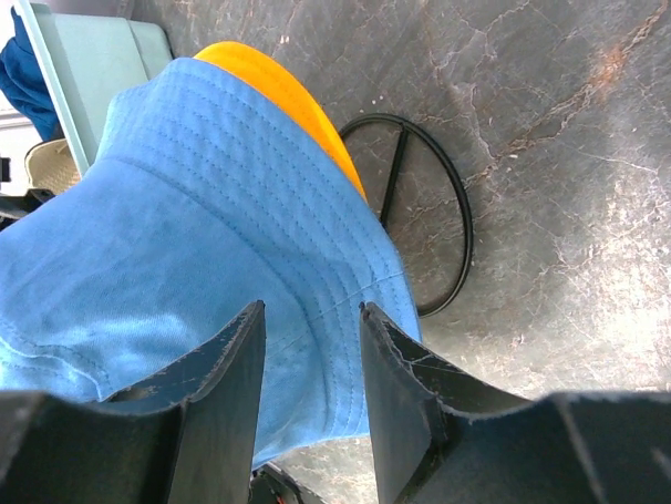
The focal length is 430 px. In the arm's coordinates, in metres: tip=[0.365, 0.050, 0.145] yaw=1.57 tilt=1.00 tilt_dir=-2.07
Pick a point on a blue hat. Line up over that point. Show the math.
Blue hat: pixel (209, 207)
Going straight down, the gripper lands at: (526, 228)
Error right in the image ≈ -0.059 m
Error up in the image ≈ 0.025 m
Image right, in the arm's axes = (cos(yaw), sin(yaw)) = (cos(1.57), sin(1.57)) = (0.001, 1.000)
Image up, in the arm's axes = (-sin(yaw), cos(yaw)) = (-1.000, 0.001)
Move = error right × image right + error up × image up = -0.059 × (0.001, 1.000) + 0.025 × (-1.000, 0.001) = (-0.025, -0.059) m
Target = tip + move = (0.365, 0.050) + (-0.025, -0.059) = (0.340, -0.009) m
Distance to move = √((-0.025)² + (-0.059)²) = 0.064 m
Lined up before the move (within 0.02 m)? 0.064 ≥ 0.02, so no
